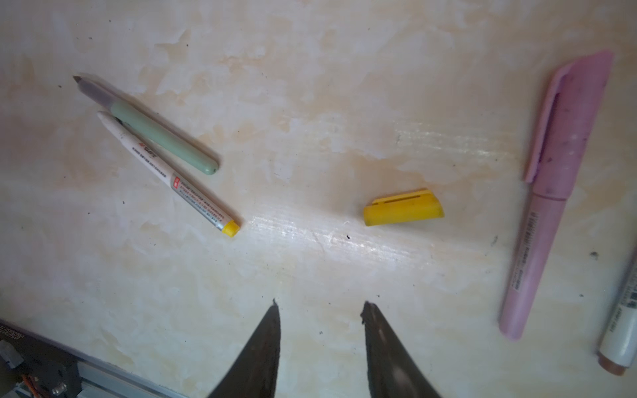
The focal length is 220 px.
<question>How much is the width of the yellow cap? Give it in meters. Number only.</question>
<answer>0.015</answer>
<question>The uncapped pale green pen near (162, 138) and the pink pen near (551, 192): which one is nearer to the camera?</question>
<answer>pink pen</answer>
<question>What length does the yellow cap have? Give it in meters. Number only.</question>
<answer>0.040</answer>
